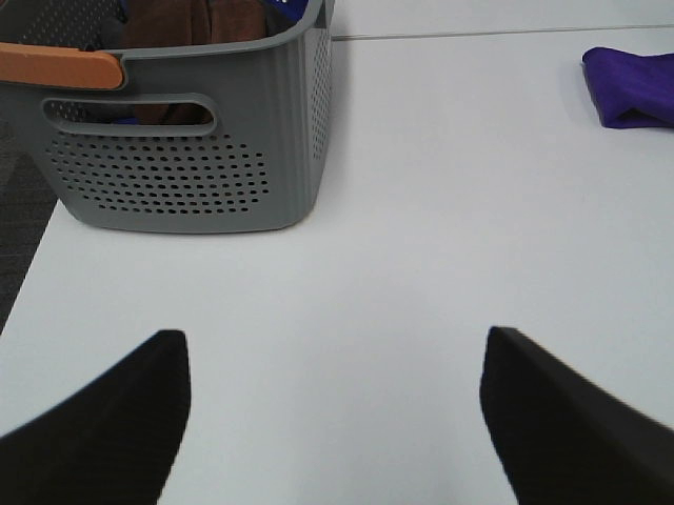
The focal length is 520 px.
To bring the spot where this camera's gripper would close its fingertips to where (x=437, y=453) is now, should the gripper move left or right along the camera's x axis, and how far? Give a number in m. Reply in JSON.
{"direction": "right", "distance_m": 0.070}

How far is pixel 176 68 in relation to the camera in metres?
0.34

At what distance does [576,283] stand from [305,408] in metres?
0.25

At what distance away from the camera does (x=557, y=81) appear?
63.8 cm

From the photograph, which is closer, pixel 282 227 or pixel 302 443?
pixel 302 443

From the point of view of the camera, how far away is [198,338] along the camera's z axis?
16.54 inches

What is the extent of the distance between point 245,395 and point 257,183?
0.17m

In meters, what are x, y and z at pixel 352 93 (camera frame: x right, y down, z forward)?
(0.021, -0.166, 0.634)

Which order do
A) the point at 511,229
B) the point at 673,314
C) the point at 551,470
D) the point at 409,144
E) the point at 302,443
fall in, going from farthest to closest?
the point at 409,144
the point at 511,229
the point at 673,314
the point at 302,443
the point at 551,470

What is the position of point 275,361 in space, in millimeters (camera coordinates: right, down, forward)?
(-46, 103, 405)

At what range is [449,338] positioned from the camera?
41.5 cm

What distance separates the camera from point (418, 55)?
68.7 cm

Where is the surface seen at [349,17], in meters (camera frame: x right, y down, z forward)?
(0.020, -0.307, 0.756)

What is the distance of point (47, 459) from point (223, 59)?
30.9cm

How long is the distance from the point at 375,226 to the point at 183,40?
0.797ft

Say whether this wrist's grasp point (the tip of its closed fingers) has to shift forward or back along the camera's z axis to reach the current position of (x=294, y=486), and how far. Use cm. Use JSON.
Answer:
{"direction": "forward", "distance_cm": 22.5}

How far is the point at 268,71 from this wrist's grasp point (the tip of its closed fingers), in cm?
27.6

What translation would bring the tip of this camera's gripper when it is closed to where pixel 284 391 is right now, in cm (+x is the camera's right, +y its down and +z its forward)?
(-3.7, 9.0, 26.8)

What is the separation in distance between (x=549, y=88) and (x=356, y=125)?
0.790 ft

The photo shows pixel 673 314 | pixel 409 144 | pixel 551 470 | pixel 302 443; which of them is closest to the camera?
pixel 551 470

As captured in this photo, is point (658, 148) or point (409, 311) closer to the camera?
point (409, 311)

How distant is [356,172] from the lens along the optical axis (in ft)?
1.78

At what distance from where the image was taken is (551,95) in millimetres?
621

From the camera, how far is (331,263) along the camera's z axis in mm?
466

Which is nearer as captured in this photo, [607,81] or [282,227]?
[282,227]

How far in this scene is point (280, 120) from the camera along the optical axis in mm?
390

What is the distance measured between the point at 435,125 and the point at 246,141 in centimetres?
26.8
